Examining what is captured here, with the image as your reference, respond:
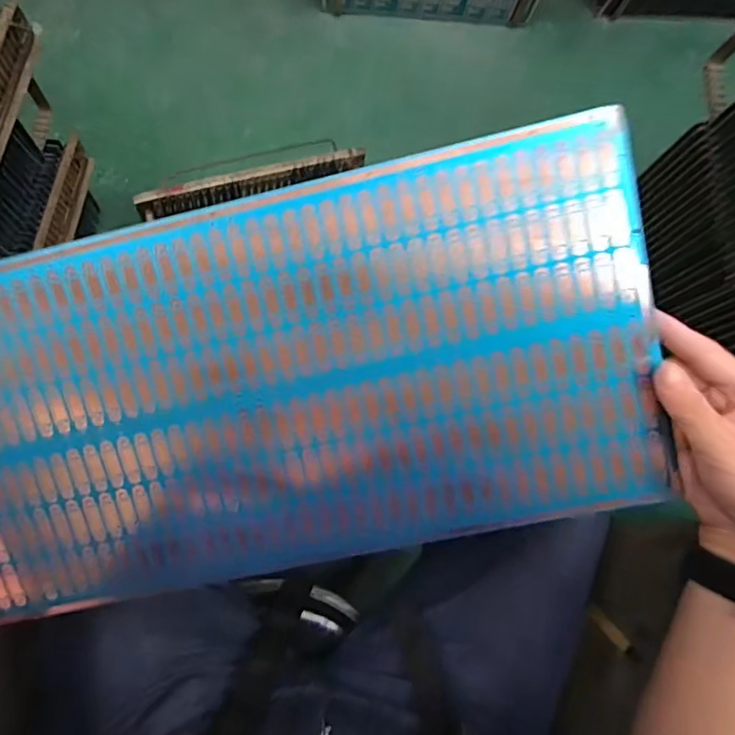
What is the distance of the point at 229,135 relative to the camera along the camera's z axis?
1191 millimetres

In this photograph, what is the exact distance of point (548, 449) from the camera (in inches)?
14.74

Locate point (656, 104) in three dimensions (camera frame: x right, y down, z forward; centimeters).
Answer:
(72.2, -67.7, 145.5)

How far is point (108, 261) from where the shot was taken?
1.037ft

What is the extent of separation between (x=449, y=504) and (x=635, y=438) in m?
0.124

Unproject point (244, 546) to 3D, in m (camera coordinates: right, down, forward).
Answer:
(-0.089, 0.124, 0.373)

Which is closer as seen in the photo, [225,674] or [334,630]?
[225,674]

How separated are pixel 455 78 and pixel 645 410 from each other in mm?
1282

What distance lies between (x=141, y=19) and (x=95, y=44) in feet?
0.469

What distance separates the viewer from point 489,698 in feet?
1.616

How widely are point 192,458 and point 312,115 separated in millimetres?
1074

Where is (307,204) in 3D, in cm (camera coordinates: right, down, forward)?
(-3.9, -10.2, 32.5)

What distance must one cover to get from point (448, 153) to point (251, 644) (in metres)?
0.457

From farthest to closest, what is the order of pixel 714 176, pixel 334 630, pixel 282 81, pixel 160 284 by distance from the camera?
pixel 282 81, pixel 714 176, pixel 334 630, pixel 160 284

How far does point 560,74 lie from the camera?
57.82 inches

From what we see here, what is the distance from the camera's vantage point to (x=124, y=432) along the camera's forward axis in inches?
13.54

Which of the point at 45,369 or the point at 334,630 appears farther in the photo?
the point at 334,630

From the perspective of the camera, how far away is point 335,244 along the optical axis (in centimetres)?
33.3

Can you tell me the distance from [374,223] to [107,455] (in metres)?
0.235

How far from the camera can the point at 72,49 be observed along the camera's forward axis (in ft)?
3.795

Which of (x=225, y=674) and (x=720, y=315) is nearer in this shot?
(x=225, y=674)

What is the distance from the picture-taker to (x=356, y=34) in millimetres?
1271

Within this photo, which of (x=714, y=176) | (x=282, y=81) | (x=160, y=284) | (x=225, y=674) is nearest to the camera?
(x=160, y=284)
